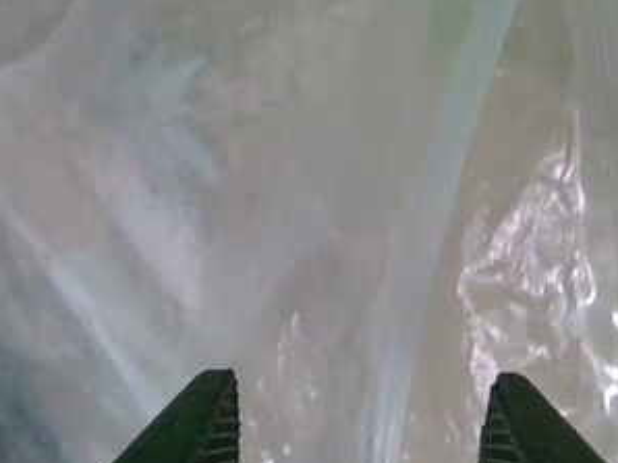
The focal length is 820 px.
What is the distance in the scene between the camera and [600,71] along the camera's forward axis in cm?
12.2

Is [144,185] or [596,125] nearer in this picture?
[596,125]

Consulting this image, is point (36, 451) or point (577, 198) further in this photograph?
point (36, 451)

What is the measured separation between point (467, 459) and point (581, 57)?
86mm

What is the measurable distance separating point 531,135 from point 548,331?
3.5 centimetres

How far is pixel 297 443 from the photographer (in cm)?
21.8

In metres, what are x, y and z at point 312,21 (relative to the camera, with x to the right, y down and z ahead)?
(0.001, -0.045, 0.174)

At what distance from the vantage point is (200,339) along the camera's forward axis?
0.248 m

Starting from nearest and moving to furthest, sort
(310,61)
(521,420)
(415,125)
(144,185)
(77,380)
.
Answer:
(521,420), (415,125), (310,61), (144,185), (77,380)

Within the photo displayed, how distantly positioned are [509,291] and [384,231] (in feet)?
0.107

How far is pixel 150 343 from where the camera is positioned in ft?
0.907

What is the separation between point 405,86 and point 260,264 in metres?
0.074

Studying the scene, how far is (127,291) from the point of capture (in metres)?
0.282

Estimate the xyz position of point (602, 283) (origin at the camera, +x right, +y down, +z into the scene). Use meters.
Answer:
(0.048, 0.008, 0.132)

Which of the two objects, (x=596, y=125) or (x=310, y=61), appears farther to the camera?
(x=310, y=61)

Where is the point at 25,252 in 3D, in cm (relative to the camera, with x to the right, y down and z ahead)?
(-11.8, 0.8, 35.3)

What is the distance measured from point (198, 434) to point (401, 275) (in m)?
0.093

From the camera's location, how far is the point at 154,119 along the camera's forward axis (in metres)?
0.240

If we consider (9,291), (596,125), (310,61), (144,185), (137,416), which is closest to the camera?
(596,125)

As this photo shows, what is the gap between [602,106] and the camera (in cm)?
12.4

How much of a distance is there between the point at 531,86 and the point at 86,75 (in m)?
0.180

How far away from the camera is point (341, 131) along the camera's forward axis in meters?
0.175

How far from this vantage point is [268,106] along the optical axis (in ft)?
0.636
